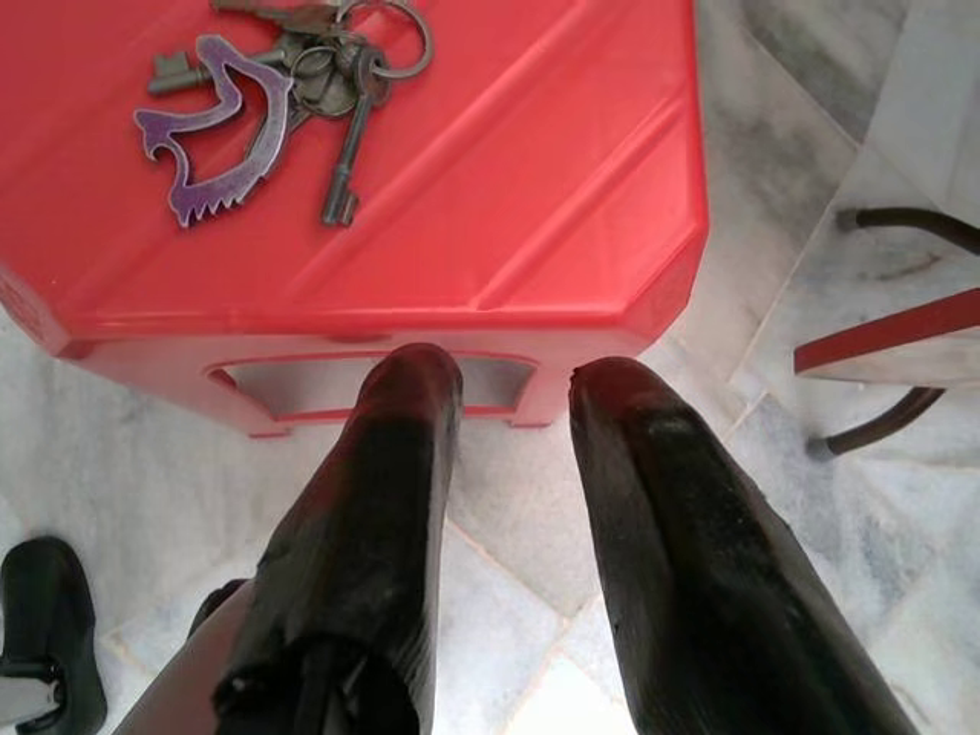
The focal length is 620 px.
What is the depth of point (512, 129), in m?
0.221
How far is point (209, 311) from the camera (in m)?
0.207
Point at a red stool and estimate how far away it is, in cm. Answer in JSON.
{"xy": [529, 230], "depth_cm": 21.8}
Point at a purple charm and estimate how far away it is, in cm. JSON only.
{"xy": [222, 190], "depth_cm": 20.6}
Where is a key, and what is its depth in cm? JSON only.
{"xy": [372, 88], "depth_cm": 21.4}
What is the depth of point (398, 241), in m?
0.213
